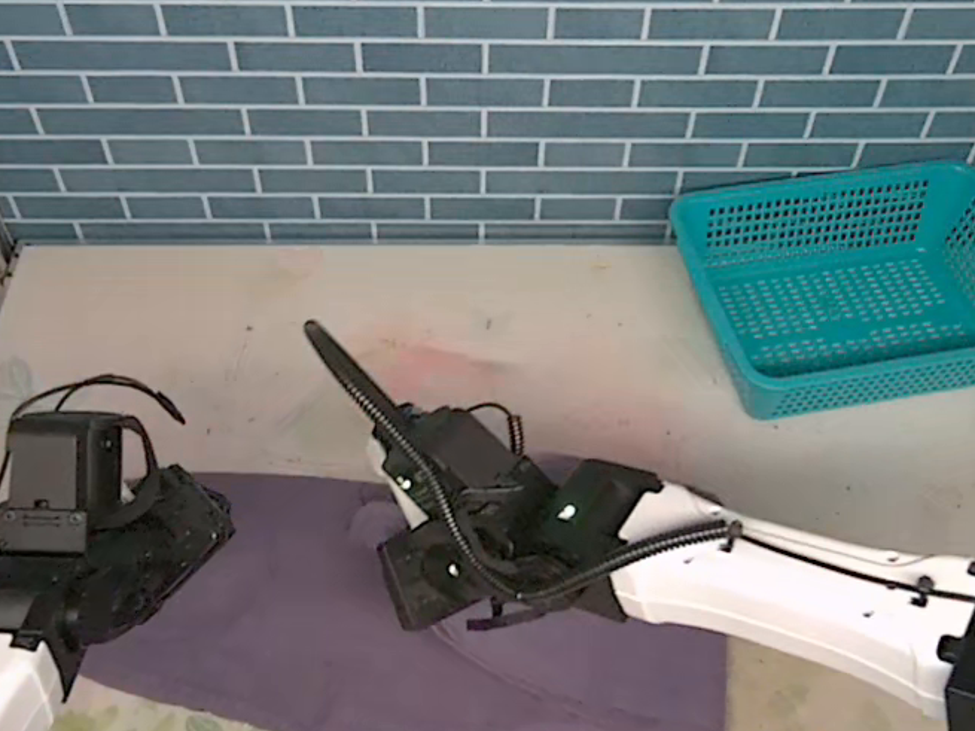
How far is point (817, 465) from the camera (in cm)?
108.7
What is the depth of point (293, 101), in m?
1.121
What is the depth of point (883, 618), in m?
0.505
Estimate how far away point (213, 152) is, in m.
1.174
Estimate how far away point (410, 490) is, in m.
0.661
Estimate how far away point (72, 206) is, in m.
1.233
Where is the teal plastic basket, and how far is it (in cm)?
(831, 291), 119.9 cm
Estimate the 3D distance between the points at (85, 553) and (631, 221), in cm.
80.0
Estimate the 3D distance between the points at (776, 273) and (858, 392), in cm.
20.3
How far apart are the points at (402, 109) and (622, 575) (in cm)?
67.9
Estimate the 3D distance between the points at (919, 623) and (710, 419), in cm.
60.6
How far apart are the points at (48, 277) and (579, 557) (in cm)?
83.8
